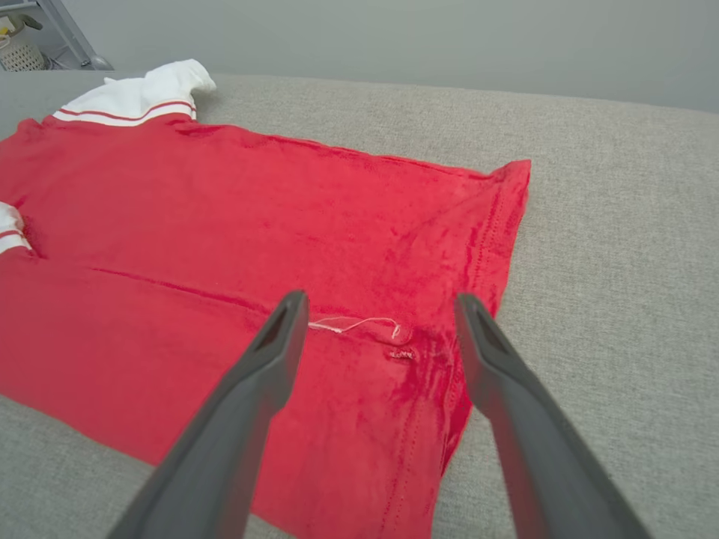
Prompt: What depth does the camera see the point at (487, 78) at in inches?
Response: 20.0 inches

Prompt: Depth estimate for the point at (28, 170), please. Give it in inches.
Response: 12.4 inches

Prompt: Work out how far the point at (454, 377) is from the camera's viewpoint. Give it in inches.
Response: 7.0 inches

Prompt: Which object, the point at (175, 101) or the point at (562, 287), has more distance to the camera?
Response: the point at (175, 101)

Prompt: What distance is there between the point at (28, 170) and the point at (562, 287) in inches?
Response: 17.0 inches

